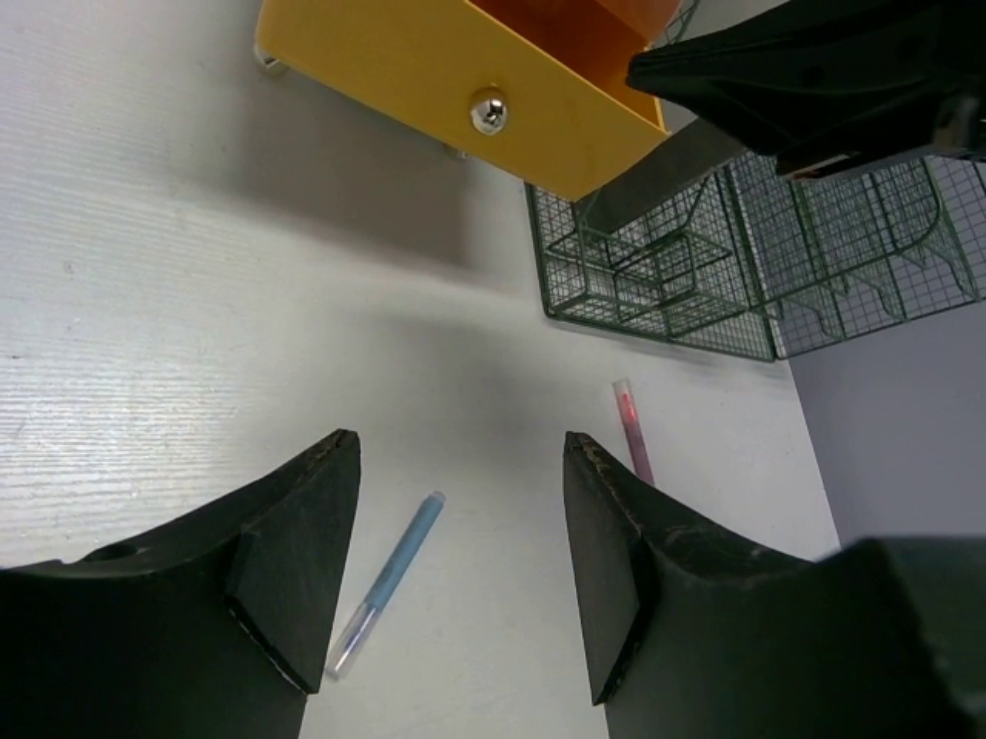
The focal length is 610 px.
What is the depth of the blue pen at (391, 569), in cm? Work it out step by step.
True size ~ 11.9 cm
Edge pixels: (330, 677), (436, 493)
Size in the image = sqrt((436 - 330)**2 + (677 - 493)**2) = 212 px
Distance = focal length * true size / size in the image = 610 * 11.9 / 212 = 34.2 cm
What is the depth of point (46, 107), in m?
0.313
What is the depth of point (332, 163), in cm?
41.8
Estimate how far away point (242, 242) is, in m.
0.360
